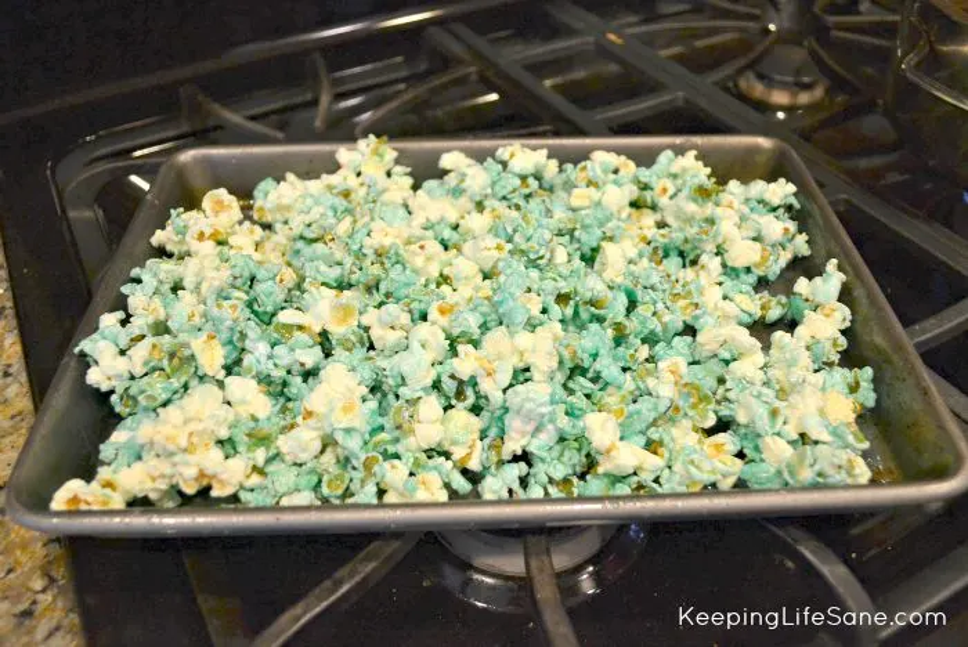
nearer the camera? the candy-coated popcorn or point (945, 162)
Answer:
candy-coated popcorn
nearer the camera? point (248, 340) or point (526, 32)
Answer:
point (248, 340)
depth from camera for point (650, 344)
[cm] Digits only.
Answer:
66
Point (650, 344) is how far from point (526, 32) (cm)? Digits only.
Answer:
34
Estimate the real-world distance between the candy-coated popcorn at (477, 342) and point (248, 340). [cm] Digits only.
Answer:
12
